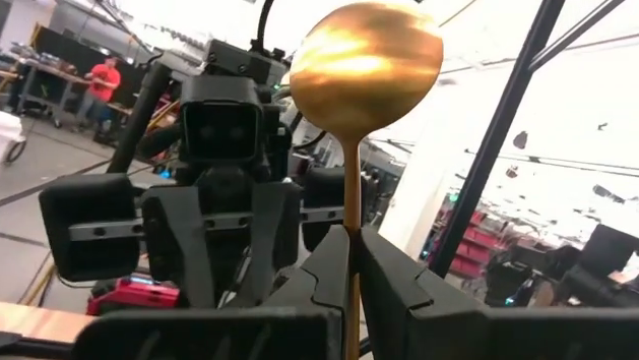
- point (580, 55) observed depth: 3.03 m
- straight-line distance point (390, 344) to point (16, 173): 4.40 m
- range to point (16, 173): 3.27 m
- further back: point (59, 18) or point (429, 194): point (59, 18)
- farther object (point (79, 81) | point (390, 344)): point (79, 81)
